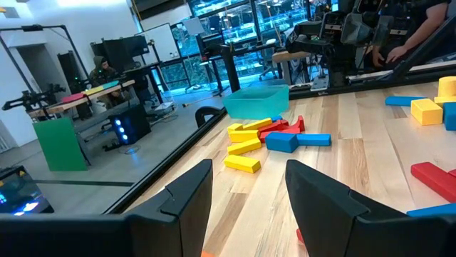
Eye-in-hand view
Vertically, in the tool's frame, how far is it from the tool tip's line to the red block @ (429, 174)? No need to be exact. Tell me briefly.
Target offset 99 mm down.
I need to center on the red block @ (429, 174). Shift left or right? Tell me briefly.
From what I can see, right.
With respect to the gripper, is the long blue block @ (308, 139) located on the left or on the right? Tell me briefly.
For the long blue block @ (308, 139), it's right.
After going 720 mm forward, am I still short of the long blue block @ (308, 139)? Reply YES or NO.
NO
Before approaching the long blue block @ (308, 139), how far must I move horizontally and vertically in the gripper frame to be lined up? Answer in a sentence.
It's 147 mm right and 121 mm down in the gripper's frame.
